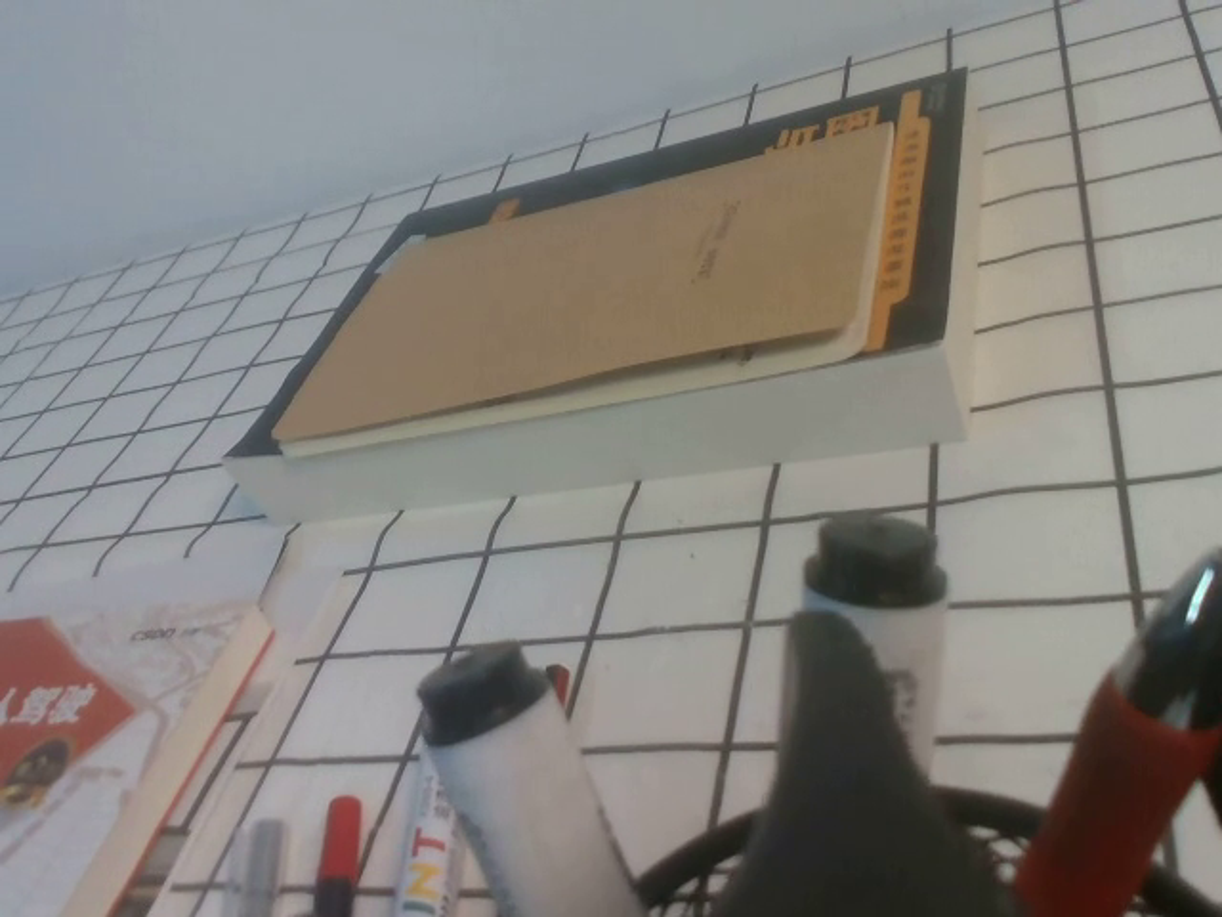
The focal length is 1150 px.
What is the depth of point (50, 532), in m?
0.526
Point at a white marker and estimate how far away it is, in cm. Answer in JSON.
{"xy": [506, 767], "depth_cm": 12.4}
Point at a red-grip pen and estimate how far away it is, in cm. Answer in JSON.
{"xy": [1127, 767], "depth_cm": 11.1}
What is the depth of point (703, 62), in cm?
59.8
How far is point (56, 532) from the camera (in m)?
0.524
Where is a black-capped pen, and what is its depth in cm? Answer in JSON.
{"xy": [877, 583], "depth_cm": 12.3}
